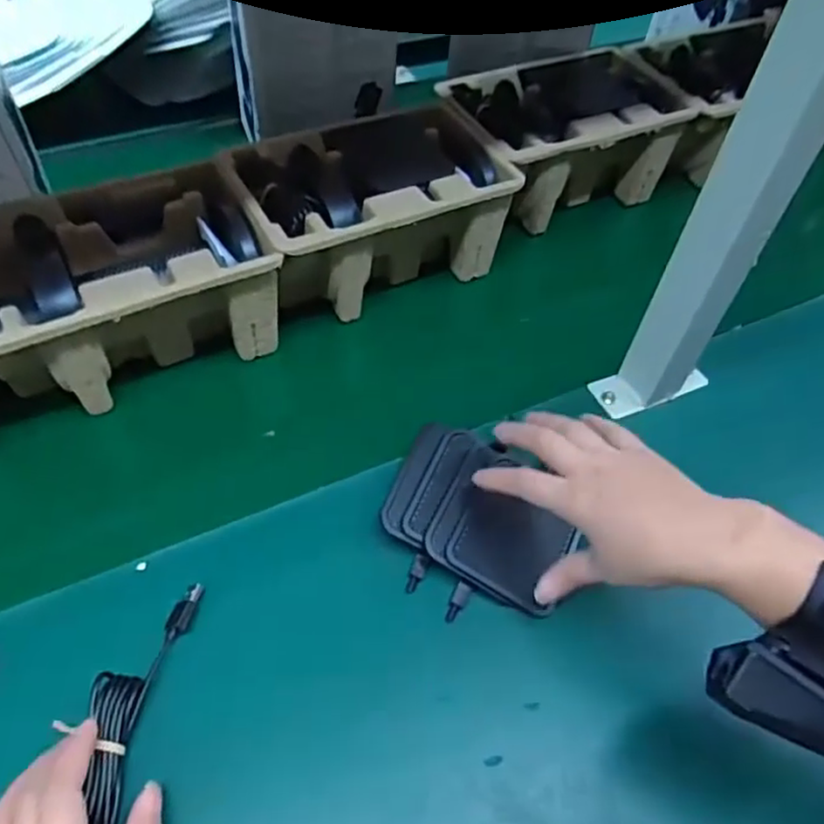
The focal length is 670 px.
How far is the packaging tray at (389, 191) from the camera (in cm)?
59.9
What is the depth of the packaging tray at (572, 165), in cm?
68.5
